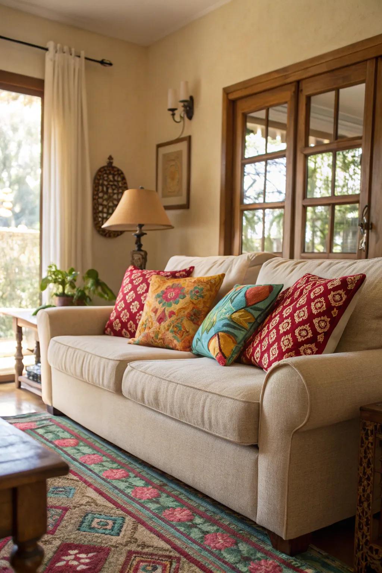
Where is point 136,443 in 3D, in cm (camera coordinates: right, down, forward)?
(-24, 68, 230)

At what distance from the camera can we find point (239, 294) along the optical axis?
2.29 meters

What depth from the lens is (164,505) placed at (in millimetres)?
1955

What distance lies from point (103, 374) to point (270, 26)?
8.14 feet

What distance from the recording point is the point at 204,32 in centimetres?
400

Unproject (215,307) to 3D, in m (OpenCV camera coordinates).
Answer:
(0.11, 0.10, 2.45)

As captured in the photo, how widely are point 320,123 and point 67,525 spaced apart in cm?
257

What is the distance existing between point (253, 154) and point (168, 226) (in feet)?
2.59

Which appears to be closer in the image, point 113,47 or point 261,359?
point 261,359

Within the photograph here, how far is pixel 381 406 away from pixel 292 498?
0.38 metres

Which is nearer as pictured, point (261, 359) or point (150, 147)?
point (261, 359)

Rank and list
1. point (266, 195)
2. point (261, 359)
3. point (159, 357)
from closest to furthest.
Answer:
1. point (261, 359)
2. point (159, 357)
3. point (266, 195)

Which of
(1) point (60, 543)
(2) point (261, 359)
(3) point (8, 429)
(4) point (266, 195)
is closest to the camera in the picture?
(3) point (8, 429)

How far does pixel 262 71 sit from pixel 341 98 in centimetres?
67

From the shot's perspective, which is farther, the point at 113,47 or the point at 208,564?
the point at 113,47

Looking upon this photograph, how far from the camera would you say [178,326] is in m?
2.59

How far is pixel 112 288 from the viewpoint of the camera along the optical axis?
457 cm

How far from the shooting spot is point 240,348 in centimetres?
221

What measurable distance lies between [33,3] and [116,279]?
7.12 feet

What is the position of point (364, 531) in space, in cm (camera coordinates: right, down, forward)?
(51, 71, 156)

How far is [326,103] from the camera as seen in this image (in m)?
3.17

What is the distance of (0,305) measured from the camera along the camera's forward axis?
13.4 ft

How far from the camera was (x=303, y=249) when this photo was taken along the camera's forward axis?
131 inches
